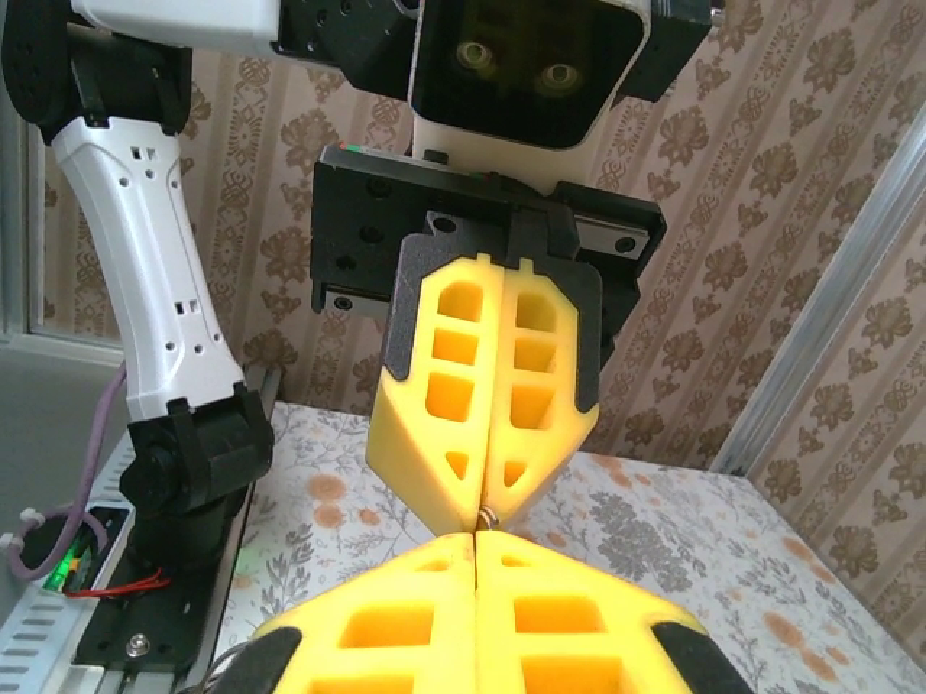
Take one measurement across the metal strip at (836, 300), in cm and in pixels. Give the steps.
Physical span ≈ 5.5 cm
Opposite edges: (817, 289), (852, 309)
Span in the image = √((852 − 817)² + (309 − 289)²) = 40 px
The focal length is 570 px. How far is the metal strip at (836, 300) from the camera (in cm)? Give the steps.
Depth = focal length × physical span ÷ span in the image = 570 × 5.5 ÷ 40 = 78.4 cm
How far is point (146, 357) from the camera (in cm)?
36.4
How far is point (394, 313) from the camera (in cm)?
12.7
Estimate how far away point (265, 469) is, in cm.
41.1
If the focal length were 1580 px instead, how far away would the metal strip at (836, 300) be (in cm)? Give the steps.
Depth = focal length × physical span ÷ span in the image = 1580 × 5.5 ÷ 40 = 217.2 cm
